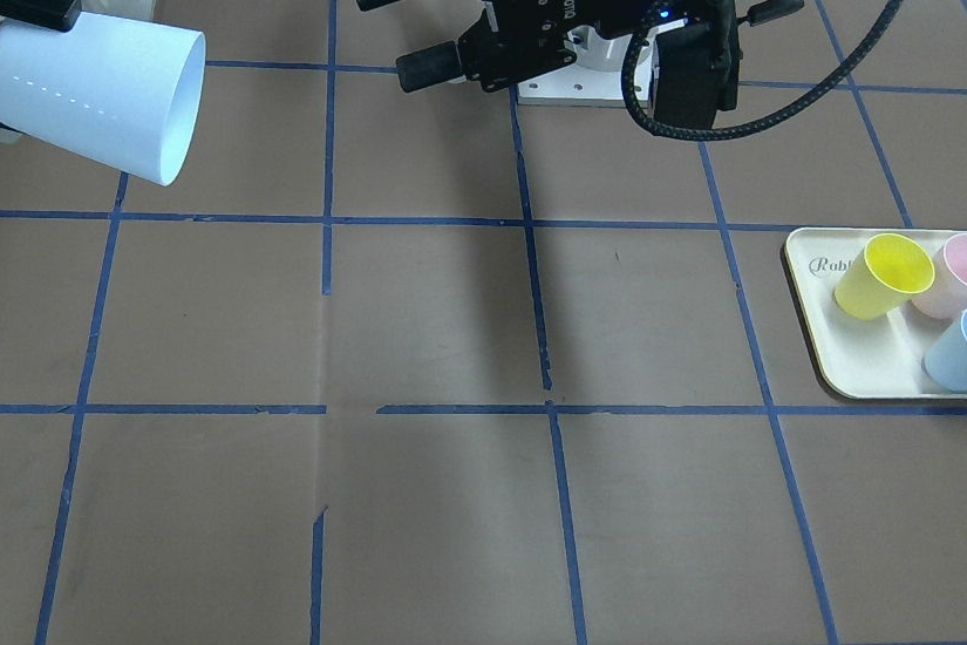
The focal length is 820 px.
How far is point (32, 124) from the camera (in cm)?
40.7
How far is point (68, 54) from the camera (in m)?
0.362
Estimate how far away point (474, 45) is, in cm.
48.7
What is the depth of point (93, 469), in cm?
80.6
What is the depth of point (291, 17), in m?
1.132
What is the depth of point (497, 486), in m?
0.821
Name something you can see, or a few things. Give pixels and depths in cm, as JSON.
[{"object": "beige serving tray", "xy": [886, 354], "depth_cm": 90.9}, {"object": "yellow plastic cup", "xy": [884, 275], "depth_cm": 91.6}]
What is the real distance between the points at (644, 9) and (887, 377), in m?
0.685
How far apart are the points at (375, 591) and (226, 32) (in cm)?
74.8
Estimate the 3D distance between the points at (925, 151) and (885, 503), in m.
0.500
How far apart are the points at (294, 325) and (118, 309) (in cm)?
19.4
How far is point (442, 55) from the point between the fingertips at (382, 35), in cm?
5.1
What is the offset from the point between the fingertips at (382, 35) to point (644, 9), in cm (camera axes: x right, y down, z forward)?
13.1, 0.0, -4.2
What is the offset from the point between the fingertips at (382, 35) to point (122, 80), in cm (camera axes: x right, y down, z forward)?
-11.4, 4.7, -8.9
